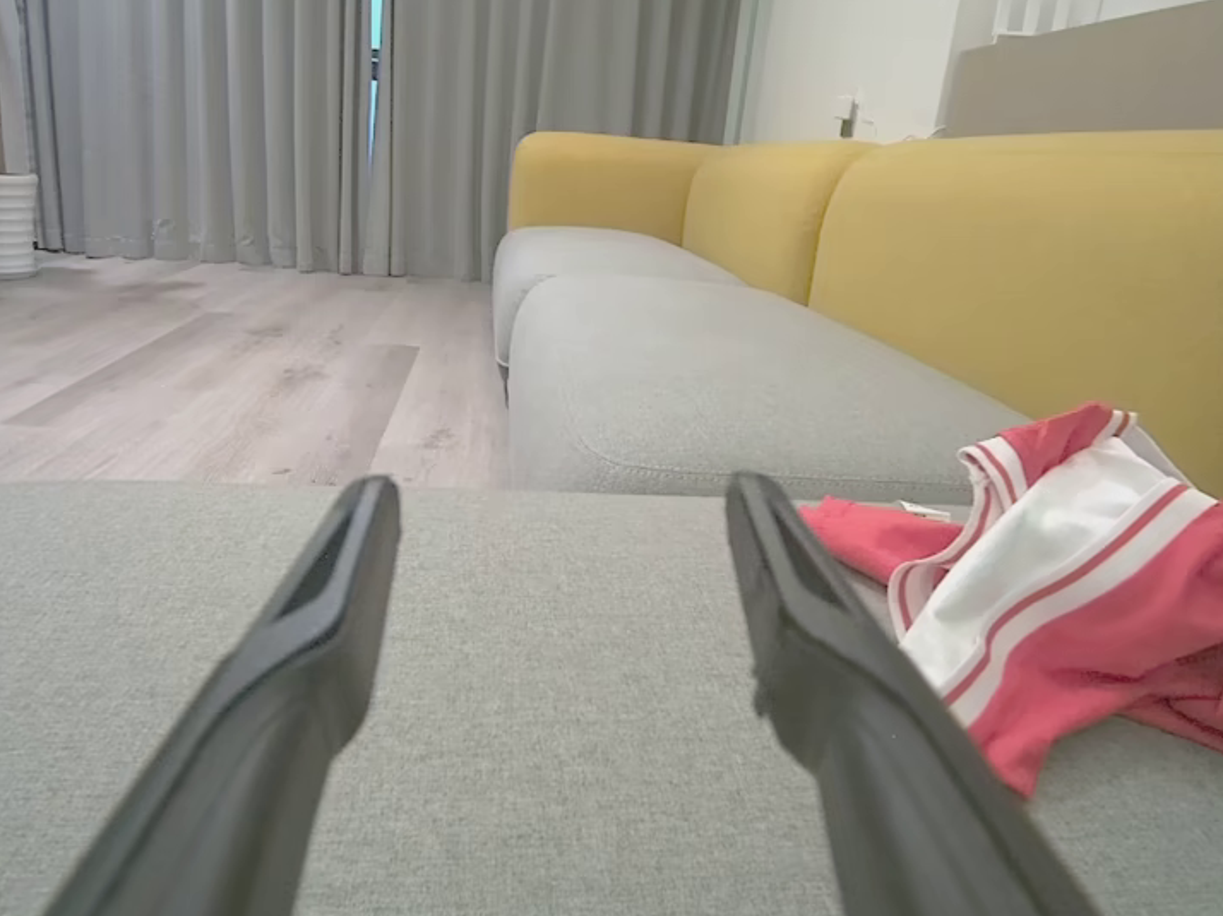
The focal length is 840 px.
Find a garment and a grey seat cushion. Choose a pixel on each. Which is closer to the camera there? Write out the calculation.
Garment: at (1109, 600), depth ~ 30.2 cm
Grey seat cushion: at (689, 382), depth ~ 87.1 cm
Depths: 30.2 < 87.1
Closer: garment
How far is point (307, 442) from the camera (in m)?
1.657
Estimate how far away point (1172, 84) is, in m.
1.210
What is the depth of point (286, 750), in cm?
6.9
